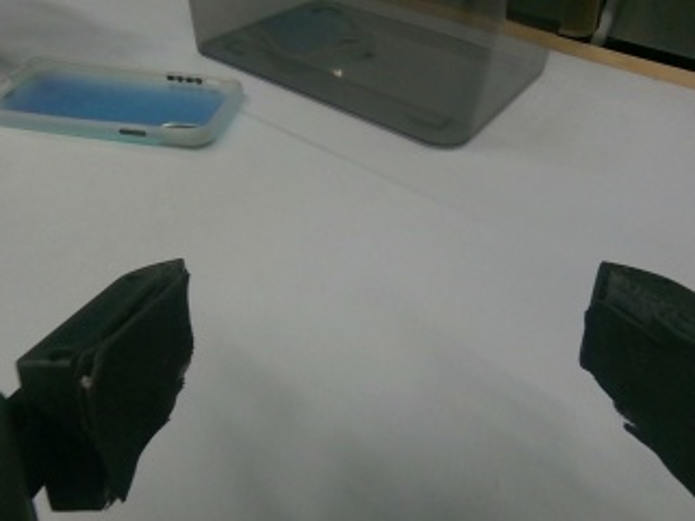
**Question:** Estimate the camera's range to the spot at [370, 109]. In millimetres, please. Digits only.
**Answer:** 284

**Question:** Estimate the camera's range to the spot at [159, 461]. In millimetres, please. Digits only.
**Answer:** 144

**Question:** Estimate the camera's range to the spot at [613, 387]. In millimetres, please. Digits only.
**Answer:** 84

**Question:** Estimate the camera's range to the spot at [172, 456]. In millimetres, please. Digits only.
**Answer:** 145

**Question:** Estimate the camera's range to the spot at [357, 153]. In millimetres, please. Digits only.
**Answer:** 269

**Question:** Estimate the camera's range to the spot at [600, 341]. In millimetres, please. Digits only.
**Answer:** 86

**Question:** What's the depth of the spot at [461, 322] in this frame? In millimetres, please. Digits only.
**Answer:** 189

